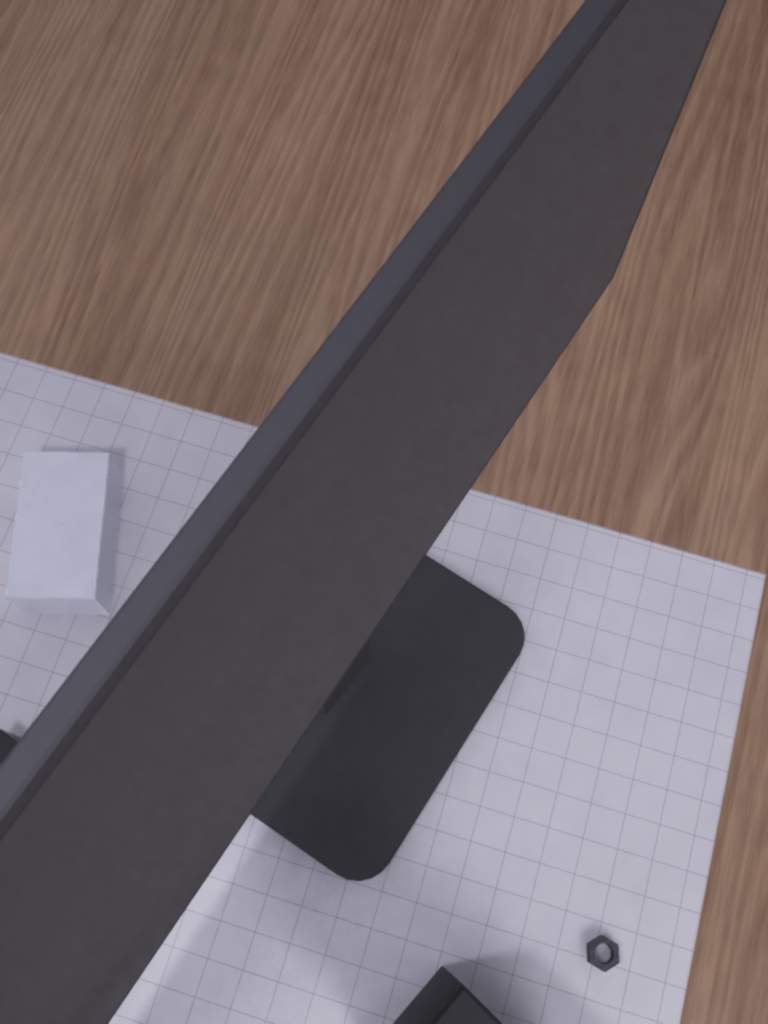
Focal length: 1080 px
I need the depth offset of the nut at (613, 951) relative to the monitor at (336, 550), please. 298 millimeters
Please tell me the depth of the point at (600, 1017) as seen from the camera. 700 millimeters
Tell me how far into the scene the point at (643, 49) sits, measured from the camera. 394 millimeters
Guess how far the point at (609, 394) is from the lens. 1550 millimeters
